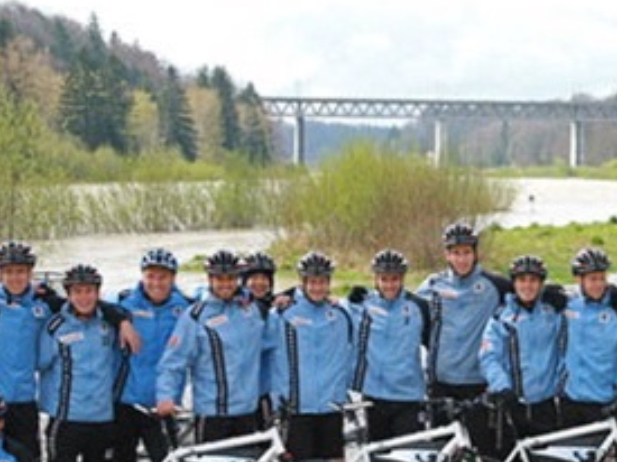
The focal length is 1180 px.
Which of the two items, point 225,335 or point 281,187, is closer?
point 225,335

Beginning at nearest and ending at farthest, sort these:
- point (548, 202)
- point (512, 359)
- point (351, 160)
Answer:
1. point (512, 359)
2. point (351, 160)
3. point (548, 202)

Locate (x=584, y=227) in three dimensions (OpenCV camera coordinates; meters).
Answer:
(9.64, -0.15, 40.69)

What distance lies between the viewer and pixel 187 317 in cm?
741

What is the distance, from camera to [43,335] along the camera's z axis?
7.55 metres

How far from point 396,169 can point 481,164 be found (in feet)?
8.12

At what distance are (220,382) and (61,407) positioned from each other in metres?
0.94

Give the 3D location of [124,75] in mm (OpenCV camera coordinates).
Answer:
(-10141, -8798, 70778)

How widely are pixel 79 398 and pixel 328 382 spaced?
1.48 m

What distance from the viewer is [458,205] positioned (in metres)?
26.7

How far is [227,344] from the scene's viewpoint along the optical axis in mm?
7447

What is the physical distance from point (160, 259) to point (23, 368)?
104 centimetres

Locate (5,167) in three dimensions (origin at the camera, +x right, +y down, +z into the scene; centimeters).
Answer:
(-507, -107, 2167)

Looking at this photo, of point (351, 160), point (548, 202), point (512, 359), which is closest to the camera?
point (512, 359)

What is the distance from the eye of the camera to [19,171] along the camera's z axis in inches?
864

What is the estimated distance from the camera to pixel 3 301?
7.62 meters

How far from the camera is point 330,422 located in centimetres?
750

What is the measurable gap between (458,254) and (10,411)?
2939mm

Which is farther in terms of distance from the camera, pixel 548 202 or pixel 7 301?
pixel 548 202

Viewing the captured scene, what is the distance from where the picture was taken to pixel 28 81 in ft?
149

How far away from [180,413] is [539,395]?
7.95ft

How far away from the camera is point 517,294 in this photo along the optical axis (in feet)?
24.4

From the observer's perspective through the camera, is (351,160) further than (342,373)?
Yes
